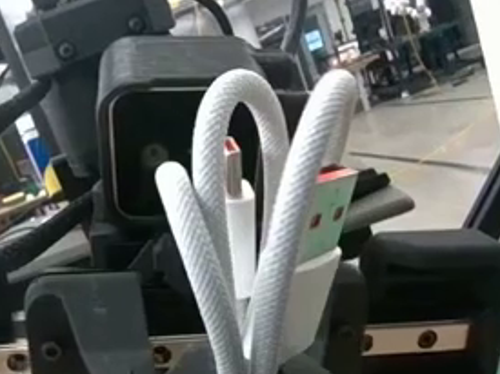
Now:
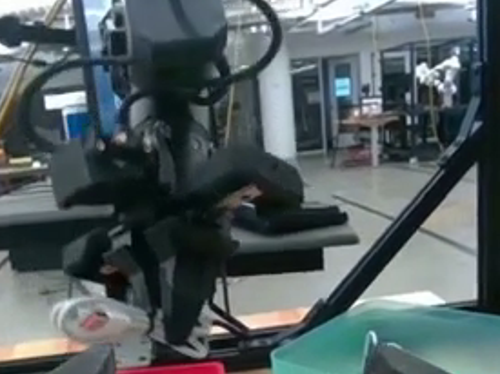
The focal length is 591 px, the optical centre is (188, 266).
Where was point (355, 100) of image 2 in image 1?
[330, 50]
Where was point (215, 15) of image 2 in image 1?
moved
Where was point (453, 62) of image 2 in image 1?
out of view
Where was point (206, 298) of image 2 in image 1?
moved
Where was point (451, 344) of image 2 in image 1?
out of view
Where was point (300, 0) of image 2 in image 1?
out of view
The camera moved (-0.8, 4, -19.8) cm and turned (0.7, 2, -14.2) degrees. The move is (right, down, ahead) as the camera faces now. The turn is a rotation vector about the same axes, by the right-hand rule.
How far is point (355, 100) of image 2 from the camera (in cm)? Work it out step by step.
Match in image 1: (330, 50)
Lens distortion: small
With the camera's turn undone = (330, 50) rotated by (-0.7, -2, 14.2) degrees = (355, 98)
Parallax in y = 98 - 100 = -2 px, too small to triangulate
Estimated depth: about 443.0 cm
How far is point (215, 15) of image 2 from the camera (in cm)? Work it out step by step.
Match in image 1: it moved, so can't triangulate
Estimated depth: about 34.7 cm
